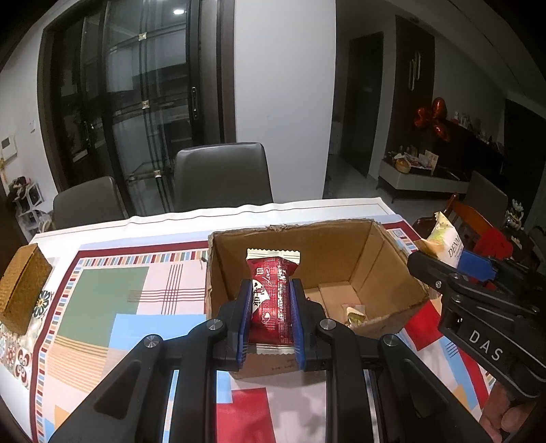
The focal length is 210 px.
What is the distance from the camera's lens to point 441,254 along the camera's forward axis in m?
0.105

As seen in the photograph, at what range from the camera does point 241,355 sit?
0.066m

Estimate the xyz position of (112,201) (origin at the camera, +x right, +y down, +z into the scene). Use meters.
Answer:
(-0.564, -0.109, 0.590)

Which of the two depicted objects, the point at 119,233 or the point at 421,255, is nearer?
the point at 421,255

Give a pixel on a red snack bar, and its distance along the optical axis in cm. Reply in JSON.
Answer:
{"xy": [272, 300], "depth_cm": 10.6}

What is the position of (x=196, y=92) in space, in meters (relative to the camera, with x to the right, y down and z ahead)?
(-0.441, -0.835, 0.996)

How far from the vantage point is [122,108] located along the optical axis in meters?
0.945

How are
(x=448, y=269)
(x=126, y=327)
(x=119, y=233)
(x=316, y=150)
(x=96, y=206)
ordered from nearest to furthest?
(x=448, y=269), (x=126, y=327), (x=119, y=233), (x=96, y=206), (x=316, y=150)

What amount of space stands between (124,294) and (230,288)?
0.236 m

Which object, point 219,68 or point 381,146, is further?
point 381,146

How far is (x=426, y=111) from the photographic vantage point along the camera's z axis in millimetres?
1610

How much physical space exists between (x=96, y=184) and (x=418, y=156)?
9.691 ft

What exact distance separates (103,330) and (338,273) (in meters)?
0.448

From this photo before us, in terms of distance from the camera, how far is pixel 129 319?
295 mm

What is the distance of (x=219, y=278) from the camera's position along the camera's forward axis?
0.825ft

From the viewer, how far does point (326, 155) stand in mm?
1292

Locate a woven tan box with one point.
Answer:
(22, 290)

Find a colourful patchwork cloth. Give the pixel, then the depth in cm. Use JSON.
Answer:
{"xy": [113, 300], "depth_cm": 32.1}

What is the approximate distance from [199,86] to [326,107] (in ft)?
2.558

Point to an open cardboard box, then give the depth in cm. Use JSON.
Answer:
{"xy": [392, 266], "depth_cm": 24.5}

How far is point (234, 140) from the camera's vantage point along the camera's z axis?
1158 millimetres
